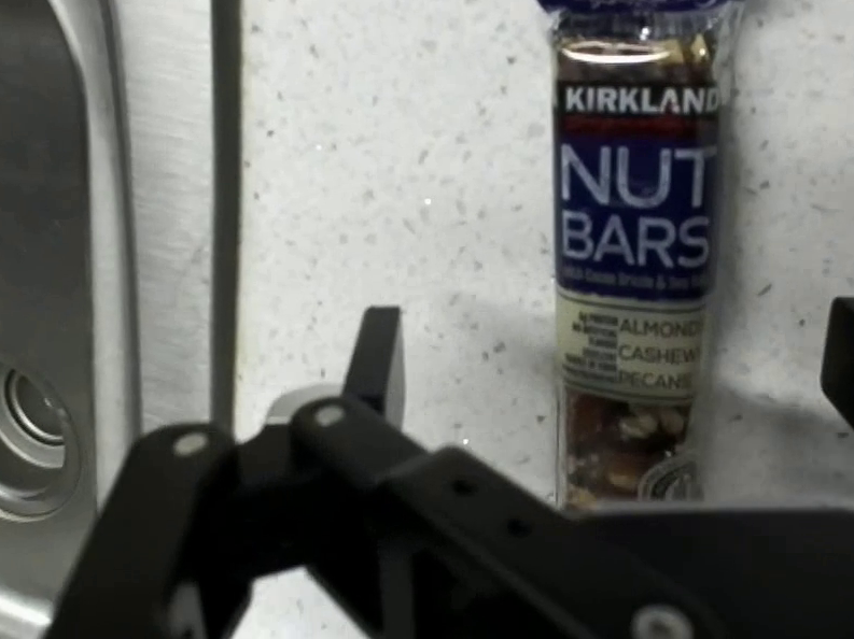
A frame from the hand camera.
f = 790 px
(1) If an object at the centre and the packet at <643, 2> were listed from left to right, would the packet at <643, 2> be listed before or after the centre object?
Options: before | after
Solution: after
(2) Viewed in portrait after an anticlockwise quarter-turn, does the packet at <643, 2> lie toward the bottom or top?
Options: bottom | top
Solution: top
